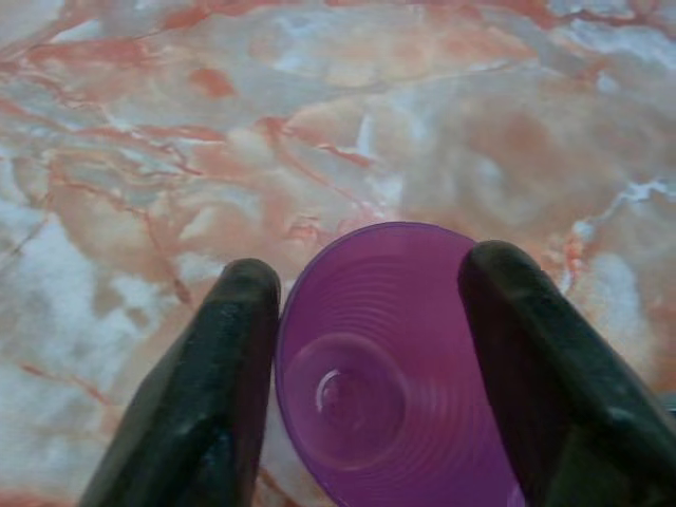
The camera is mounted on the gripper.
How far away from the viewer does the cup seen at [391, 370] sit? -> 6.3 inches
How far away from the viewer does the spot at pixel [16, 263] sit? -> 7.2 inches
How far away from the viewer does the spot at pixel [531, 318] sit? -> 2.8 inches
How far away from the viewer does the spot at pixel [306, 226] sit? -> 8.5 inches
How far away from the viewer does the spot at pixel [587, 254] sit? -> 9.5 inches
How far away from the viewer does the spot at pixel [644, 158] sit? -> 11.4 inches
